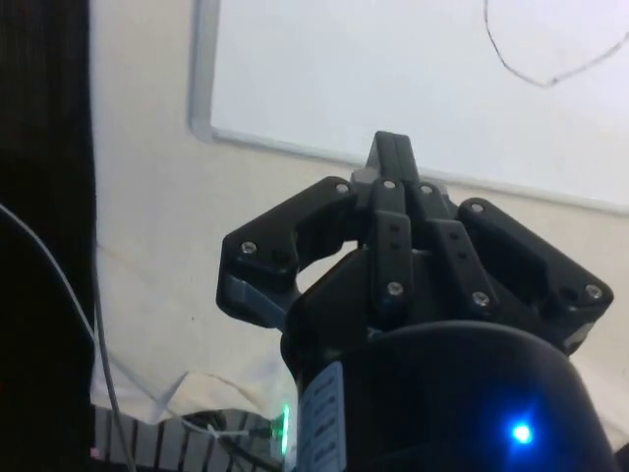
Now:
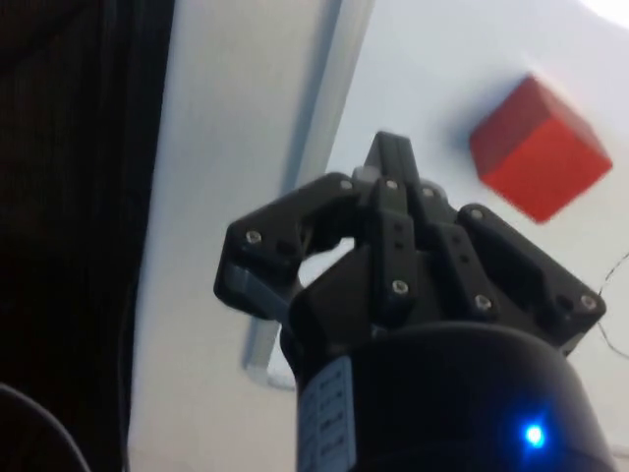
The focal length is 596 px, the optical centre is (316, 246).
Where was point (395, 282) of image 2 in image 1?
moved
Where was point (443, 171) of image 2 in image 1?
out of view
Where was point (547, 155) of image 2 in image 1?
out of view
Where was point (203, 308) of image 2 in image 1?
[140, 66]
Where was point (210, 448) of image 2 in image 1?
[166, 236]
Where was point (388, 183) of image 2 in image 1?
moved
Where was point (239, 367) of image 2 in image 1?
[179, 135]
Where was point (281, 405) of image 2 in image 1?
[222, 178]
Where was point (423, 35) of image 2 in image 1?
out of view
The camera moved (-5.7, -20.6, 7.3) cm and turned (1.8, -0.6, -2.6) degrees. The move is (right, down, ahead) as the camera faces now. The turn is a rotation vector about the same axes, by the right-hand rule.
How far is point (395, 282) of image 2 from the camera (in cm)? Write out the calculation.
In image 1: it moved, so can't triangulate
Depth ≈ 13.7 cm
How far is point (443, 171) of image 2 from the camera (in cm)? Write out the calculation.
In image 1: out of view, so can't triangulate
Depth ≈ 38.9 cm
